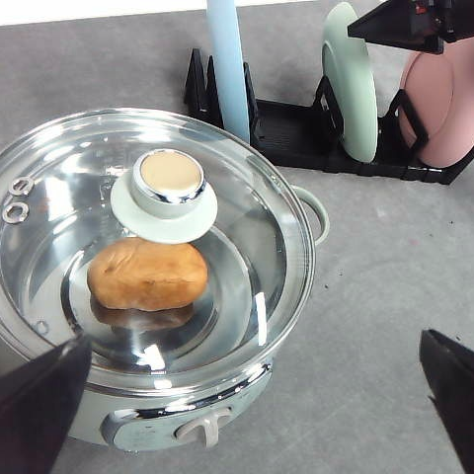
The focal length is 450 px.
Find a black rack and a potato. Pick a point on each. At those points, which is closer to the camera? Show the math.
Black rack: pixel (294, 135), depth: about 65.3 cm
Potato: pixel (136, 274), depth: about 34.7 cm
Comparison: 34.7 < 65.3
Closer to the camera: potato
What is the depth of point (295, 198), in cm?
38.5
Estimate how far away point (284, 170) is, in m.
0.614
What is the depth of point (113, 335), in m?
0.380
